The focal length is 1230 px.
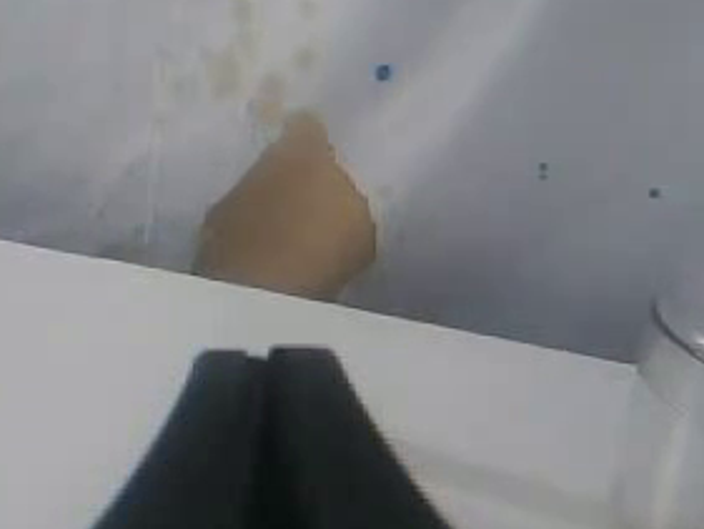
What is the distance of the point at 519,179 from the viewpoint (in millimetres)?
831

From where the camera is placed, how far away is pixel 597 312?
2.845 feet

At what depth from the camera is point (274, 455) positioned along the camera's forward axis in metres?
0.10

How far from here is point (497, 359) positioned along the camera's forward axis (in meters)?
0.75

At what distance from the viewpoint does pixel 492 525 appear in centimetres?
58.8

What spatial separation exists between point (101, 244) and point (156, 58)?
0.14 meters

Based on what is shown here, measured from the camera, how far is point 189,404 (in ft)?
0.33

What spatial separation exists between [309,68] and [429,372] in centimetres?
21.5

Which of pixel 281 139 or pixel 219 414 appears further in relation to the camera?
pixel 281 139

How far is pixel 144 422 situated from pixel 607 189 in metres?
0.38

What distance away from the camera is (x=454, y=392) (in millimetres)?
701

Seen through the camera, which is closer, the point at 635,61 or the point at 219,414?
the point at 219,414

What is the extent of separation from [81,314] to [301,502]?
2.016 feet

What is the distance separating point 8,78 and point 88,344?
0.23 metres

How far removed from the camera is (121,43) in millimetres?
789

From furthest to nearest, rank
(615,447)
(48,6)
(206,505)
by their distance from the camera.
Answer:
(48,6)
(615,447)
(206,505)

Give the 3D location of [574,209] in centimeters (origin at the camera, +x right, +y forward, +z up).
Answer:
(14.7, 84.0, 3.8)

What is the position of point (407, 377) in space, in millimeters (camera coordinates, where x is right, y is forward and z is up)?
(30, 704, -61)

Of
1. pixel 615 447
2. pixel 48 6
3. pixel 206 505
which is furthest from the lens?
pixel 48 6

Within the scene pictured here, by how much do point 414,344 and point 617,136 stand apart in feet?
0.67

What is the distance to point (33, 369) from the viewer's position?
621 millimetres

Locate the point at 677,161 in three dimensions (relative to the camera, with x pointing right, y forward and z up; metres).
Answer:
(0.212, 0.830, 0.069)

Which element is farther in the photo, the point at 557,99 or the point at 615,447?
the point at 557,99
